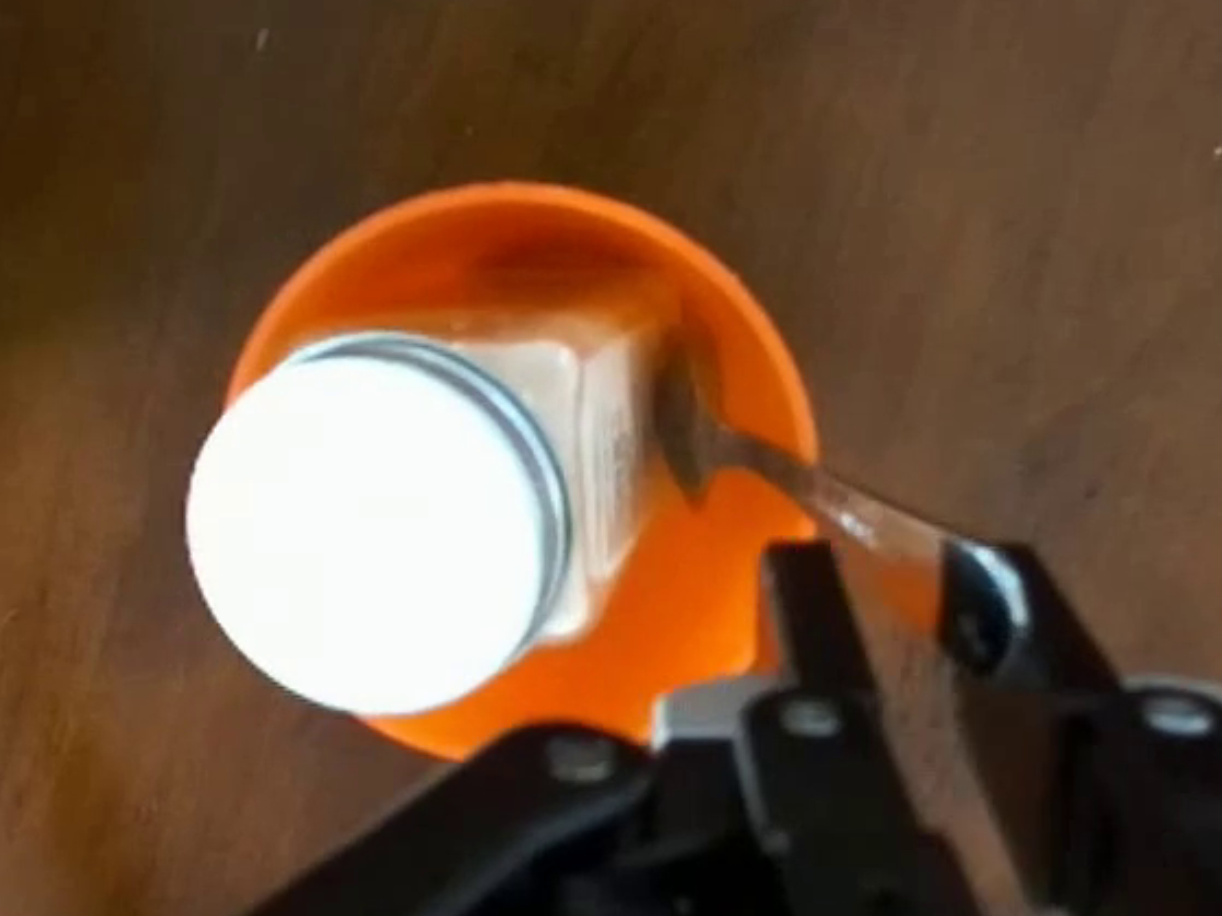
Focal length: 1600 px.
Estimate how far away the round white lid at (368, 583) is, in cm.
19.2
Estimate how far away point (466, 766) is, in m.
0.12
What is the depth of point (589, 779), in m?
0.12
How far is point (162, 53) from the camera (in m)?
0.28
